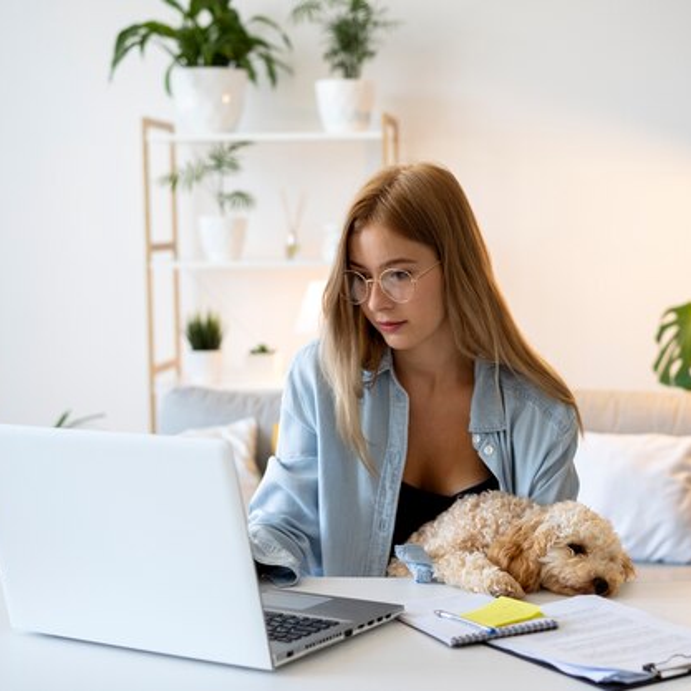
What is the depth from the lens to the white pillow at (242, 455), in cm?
360.7
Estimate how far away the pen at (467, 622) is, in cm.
162.0
